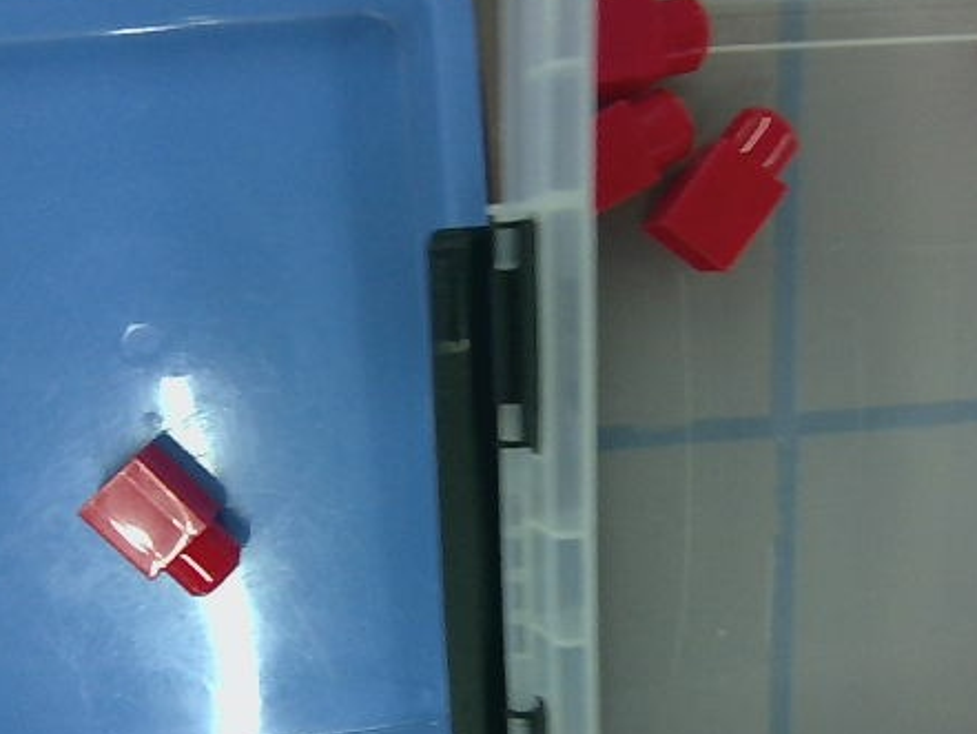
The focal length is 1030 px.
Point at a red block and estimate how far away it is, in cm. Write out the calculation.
Position in the image: (714, 209)
Edges: (681, 254), (781, 119)
Span in the image = √((781 − 681)² + (254 − 119)²) = 168 px
True span ≈ 5.8 cm
Distance from the camera = focal length × true span / span in the image = 1030 × 5.8 / 168 = 35.6 cm
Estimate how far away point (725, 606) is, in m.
0.433
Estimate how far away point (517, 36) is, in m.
0.230
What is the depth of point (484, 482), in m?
0.262
